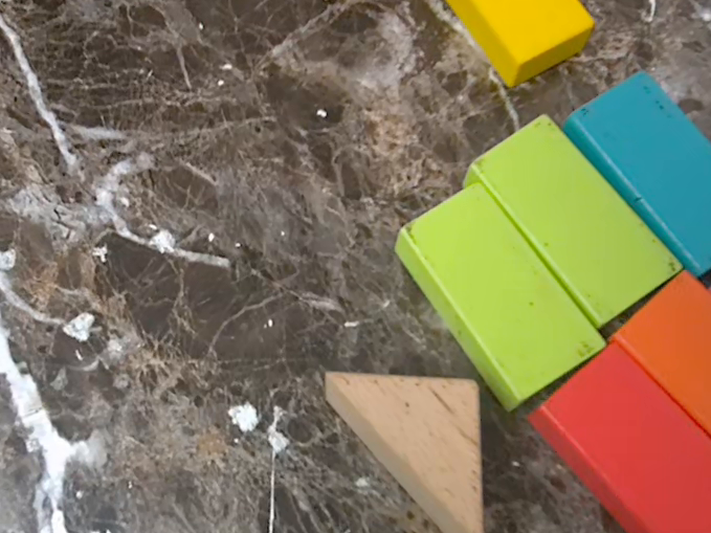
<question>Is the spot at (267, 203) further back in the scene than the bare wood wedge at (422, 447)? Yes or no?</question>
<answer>Yes</answer>
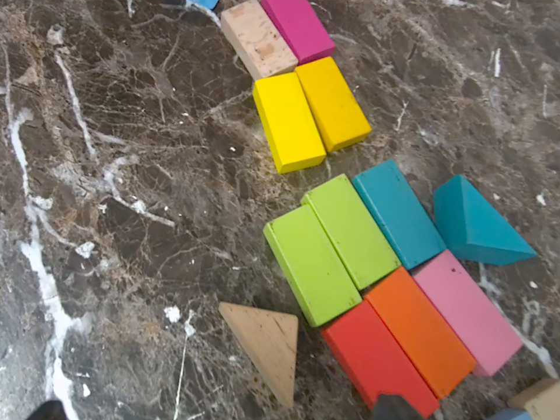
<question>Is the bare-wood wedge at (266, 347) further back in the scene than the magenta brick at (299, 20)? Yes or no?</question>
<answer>No</answer>
